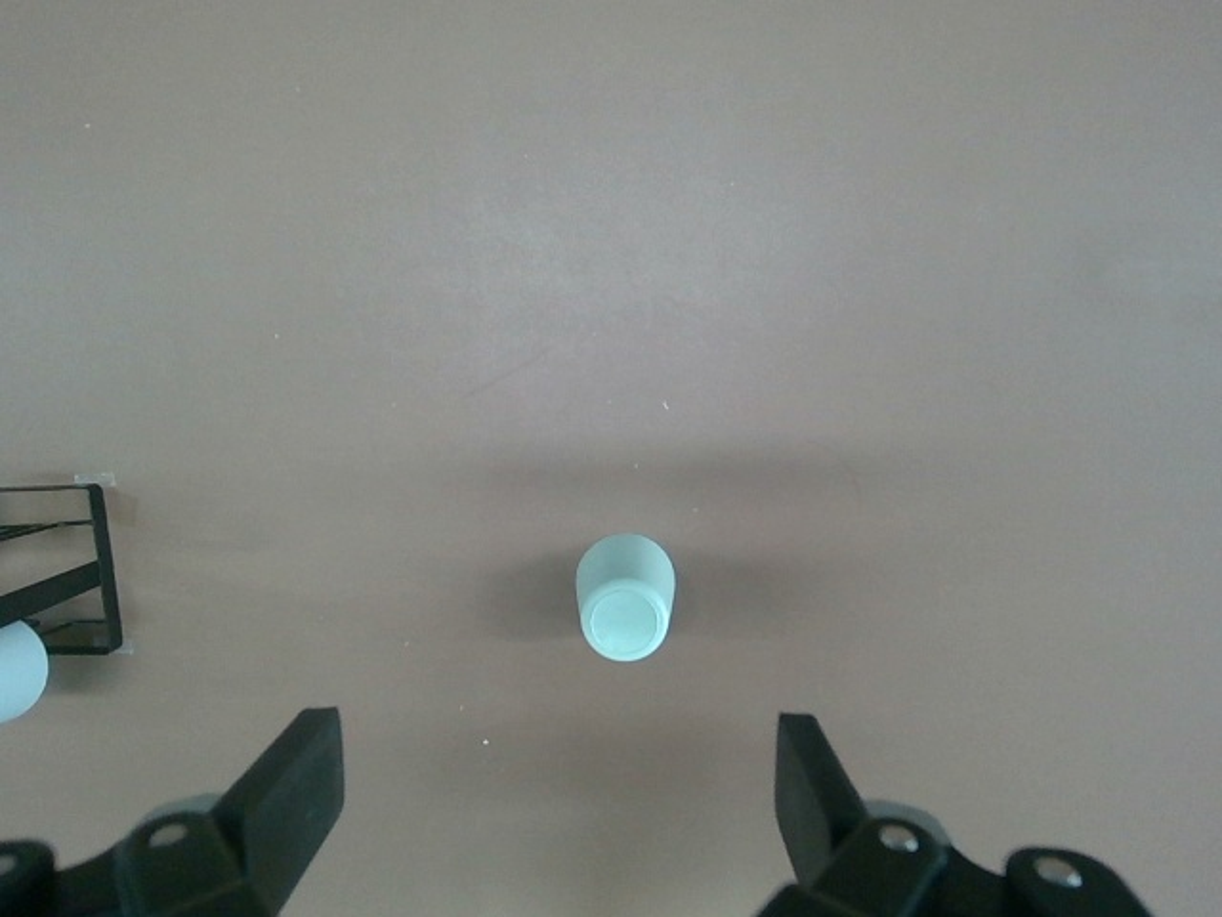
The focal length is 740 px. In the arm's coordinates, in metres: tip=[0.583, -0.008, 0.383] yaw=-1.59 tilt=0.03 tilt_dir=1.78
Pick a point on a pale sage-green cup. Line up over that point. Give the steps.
Pale sage-green cup: at (627, 598)
Where the gripper would land: (609, 479)
Gap right in the picture ≈ 0.012 m
Gap up in the picture ≈ -0.064 m
Picture right, in the arm's axes = (cos(yaw), sin(yaw)) = (cos(-1.59), sin(-1.59)) = (-0.019, -1.000)
Picture up, in the arm's axes = (-sin(yaw), cos(yaw)) = (1.000, -0.019)
Move = gap right · picture right + gap up · picture up = 0.012 · (-0.019, -1.000) + (-0.064) · (1.000, -0.019) = (-0.064, -0.011) m
Target = tip + move = (0.583, -0.008) + (-0.064, -0.011) = (0.519, -0.019) m
Length of the move = √((-0.064)² + (-0.011)²) = 0.065 m
Lined up before the move (within 0.02 m)? 0.065 ≥ 0.02, so no
